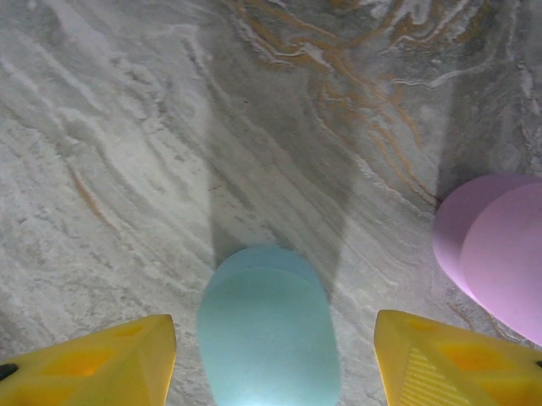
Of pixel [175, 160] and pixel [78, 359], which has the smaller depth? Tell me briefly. Looks like pixel [78, 359].
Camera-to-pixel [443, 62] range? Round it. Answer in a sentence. Its depth is about 10 centimetres.
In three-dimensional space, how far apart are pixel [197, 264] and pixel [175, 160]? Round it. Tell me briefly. Roughly 4 centimetres in a straight line.
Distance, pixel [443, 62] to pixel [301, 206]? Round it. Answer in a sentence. It's about 6 centimetres.
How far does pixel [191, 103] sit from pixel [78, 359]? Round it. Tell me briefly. Roughly 7 centimetres in a straight line.
